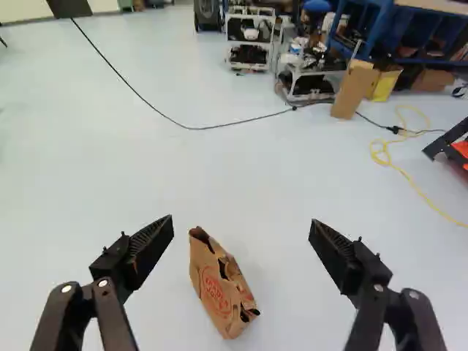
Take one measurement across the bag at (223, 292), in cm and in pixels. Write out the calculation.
True span ≈ 39.6 cm
Edges: (192, 229), (242, 329)
Span in pixels = √((242 − 192)² + (329 − 229)²) = 112 px
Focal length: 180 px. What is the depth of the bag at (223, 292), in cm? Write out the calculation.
Distance from the camera = focal length × true span ÷ span in pixels = 180 × 39.6 ÷ 112 = 63.6 cm
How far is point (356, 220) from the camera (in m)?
1.038
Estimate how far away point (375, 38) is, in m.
1.431
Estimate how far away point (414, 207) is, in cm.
109.6
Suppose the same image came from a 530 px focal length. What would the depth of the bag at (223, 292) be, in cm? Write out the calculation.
Distance from the camera = focal length × true span ÷ span in pixels = 530 × 39.6 ÷ 112 = 187.4 cm
